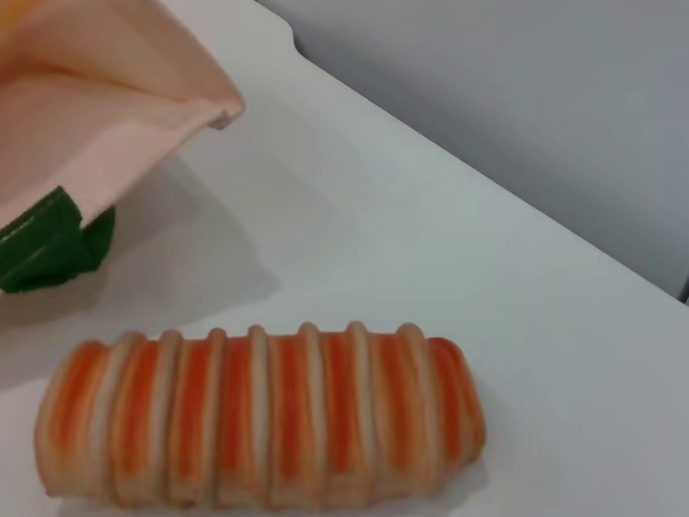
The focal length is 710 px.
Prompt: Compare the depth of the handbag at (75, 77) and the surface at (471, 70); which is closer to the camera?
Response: The handbag at (75, 77).

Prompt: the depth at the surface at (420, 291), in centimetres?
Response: 34.1 centimetres.

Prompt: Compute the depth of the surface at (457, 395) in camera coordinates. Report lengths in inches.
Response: 10.0 inches.

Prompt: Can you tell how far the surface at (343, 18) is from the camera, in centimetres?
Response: 51.2 centimetres.

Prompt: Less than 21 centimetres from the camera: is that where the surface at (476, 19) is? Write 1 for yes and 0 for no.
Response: 0

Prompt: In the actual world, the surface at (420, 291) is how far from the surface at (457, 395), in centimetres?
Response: 9.3 centimetres.

